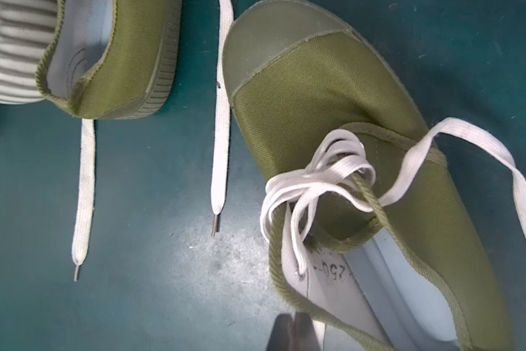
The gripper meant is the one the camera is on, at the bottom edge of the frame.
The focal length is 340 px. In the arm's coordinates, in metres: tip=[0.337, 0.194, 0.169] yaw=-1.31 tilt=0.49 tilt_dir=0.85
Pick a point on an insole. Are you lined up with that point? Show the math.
Insole: at (409, 305)
Spot straight below the gripper: (333, 231)
Offset right in the image ≈ 0.042 m
Offset up in the image ≈ -0.042 m
Image right, in the arm's axes = (cos(yaw), sin(yaw)) = (cos(-1.31), sin(-1.31)) = (0.258, -0.966)
Image up, in the arm's axes = (-sin(yaw), cos(yaw)) = (0.966, 0.258)
Move = offset right * image right + offset up * image up = 0.042 * (0.258, -0.966) + (-0.042) * (0.966, 0.258) = (-0.030, -0.051) m
Target = tip + move = (0.337, 0.194) + (-0.030, -0.051) = (0.307, 0.143) m
Length of the move = sqrt((-0.030)^2 + (-0.051)^2) = 0.059 m
Lined up (within 0.02 m)? 0.059 >= 0.02, so no
